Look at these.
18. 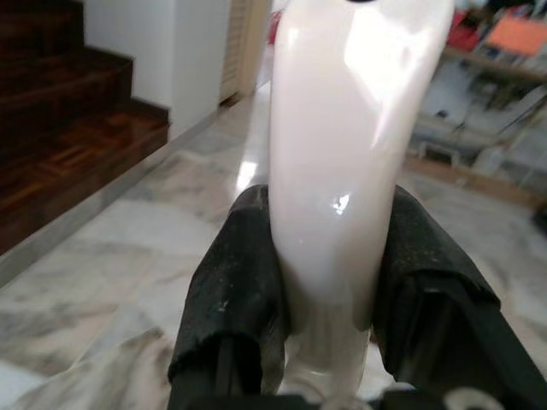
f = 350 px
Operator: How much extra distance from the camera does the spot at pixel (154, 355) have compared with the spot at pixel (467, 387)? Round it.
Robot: 79 centimetres
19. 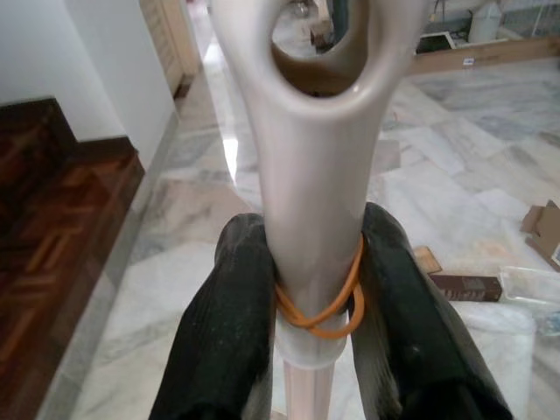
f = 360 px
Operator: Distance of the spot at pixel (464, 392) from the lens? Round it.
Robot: 8 centimetres
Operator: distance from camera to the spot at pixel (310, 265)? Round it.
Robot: 7 centimetres
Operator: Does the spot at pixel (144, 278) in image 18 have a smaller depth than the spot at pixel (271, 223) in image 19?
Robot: no
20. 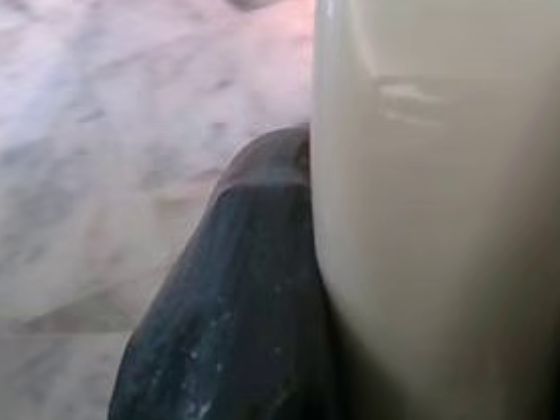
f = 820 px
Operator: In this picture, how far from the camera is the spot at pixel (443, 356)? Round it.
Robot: 6 centimetres
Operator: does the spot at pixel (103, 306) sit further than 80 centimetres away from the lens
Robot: yes
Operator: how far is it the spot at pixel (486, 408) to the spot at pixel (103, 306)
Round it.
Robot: 98 centimetres
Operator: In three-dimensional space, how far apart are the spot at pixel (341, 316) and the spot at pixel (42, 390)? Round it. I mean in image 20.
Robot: 93 centimetres
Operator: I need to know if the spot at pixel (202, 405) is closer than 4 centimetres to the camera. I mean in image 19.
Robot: no
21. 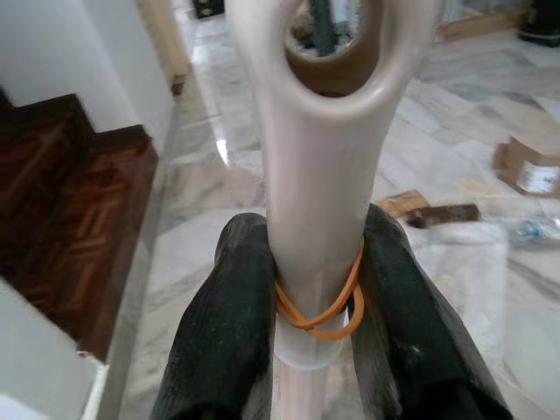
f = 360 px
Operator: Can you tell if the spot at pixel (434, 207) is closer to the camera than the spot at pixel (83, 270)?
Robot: no
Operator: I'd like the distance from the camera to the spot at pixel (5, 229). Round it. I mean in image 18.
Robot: 86 centimetres
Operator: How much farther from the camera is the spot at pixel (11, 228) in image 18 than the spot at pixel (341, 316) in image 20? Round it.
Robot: 81 centimetres
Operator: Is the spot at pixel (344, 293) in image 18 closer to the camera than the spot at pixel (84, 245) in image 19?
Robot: yes
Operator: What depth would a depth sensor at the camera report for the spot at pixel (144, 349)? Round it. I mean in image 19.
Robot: 91 centimetres
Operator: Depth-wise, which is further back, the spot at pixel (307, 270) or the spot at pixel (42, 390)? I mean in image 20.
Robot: the spot at pixel (42, 390)
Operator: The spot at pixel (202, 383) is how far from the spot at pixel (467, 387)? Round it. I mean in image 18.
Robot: 6 centimetres
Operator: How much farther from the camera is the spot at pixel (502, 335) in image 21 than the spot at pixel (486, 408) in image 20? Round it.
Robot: 76 centimetres
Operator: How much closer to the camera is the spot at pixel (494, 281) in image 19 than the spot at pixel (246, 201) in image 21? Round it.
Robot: 46 centimetres
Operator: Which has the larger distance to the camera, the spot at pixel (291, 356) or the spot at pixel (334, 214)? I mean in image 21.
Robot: the spot at pixel (291, 356)
